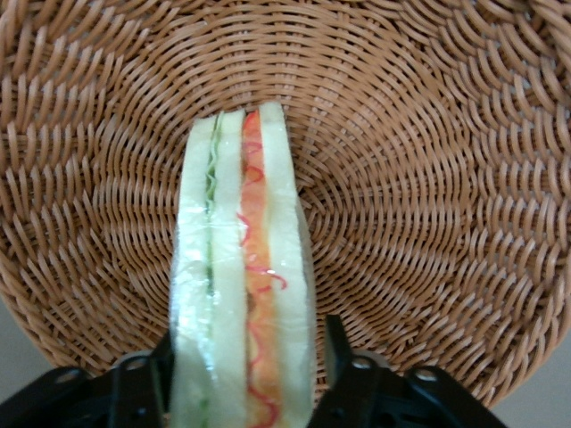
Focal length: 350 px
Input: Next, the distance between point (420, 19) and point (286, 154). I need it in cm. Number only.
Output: 9.1
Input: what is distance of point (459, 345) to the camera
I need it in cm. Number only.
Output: 19.0
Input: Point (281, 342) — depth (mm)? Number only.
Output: 125
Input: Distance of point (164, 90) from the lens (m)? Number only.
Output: 0.183
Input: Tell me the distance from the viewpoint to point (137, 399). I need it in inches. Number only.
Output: 3.5
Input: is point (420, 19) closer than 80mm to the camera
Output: no
